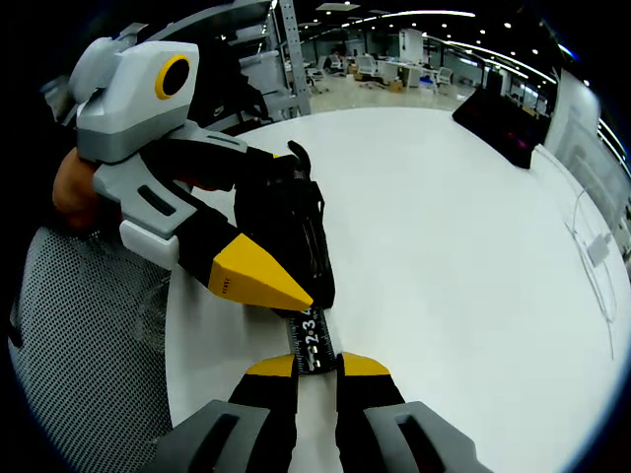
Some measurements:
Of the case @ 292,232 and point 361,267, the more remote from the camera is point 361,267.
The distance from the camera to point 352,345 comes out to 12.6 cm.
In the depth comparison of point 327,126 and point 444,394, the closer one is point 444,394.
The photo places point 357,100 at a depth of 229.9 cm.
Point 417,94 has a depth from the camera of 253.3 cm.
Point 326,143 lies at roughly 30.8 cm from the camera.
